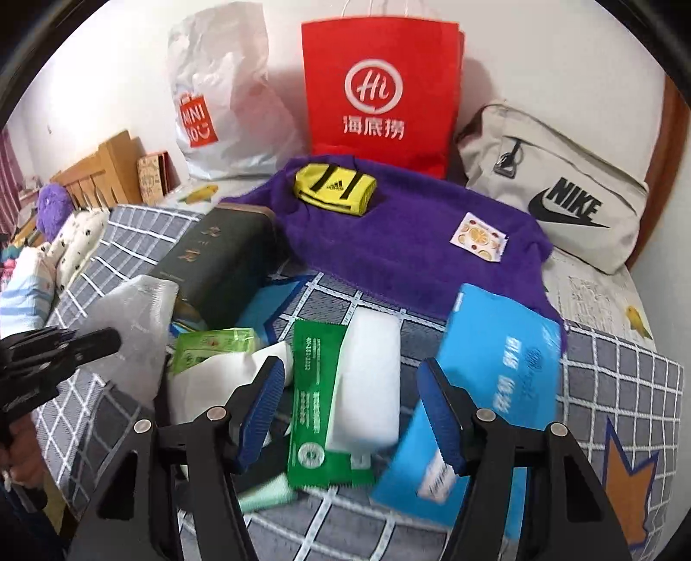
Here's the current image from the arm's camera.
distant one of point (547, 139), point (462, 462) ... Point (547, 139)
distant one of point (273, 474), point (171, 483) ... Point (273, 474)
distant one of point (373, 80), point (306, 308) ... Point (373, 80)
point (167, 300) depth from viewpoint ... 15.3 centimeters
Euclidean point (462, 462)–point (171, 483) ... 8.7 centimeters
